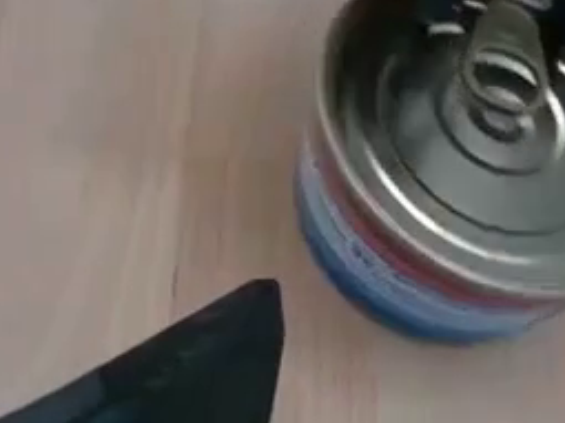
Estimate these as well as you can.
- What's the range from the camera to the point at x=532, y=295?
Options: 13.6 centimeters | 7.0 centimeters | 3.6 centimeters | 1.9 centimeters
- 13.6 centimeters
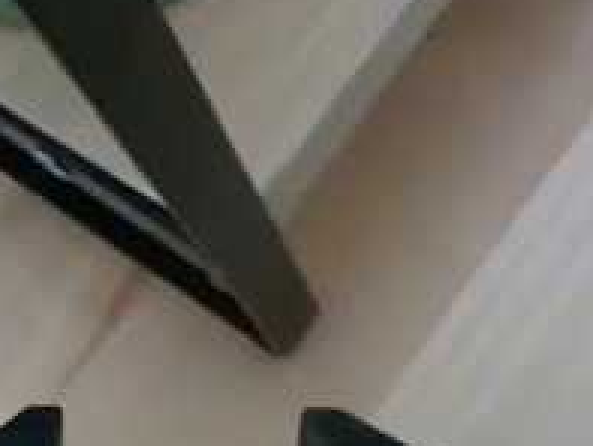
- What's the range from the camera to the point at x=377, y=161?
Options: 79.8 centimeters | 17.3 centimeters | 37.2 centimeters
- 17.3 centimeters
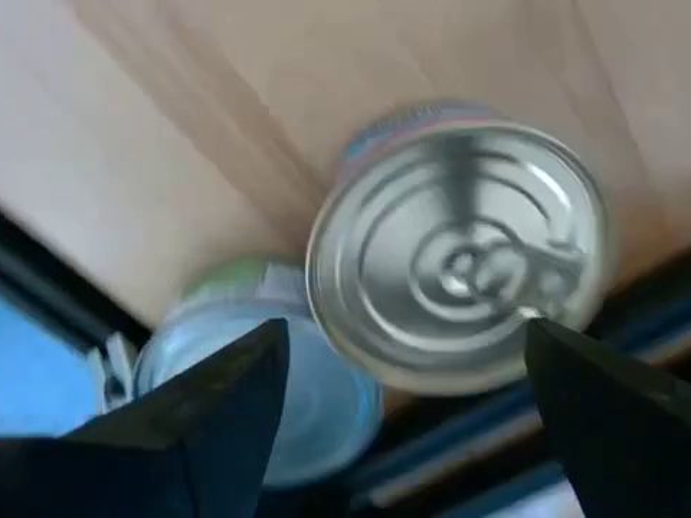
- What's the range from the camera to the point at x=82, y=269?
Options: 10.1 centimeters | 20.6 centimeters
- 20.6 centimeters
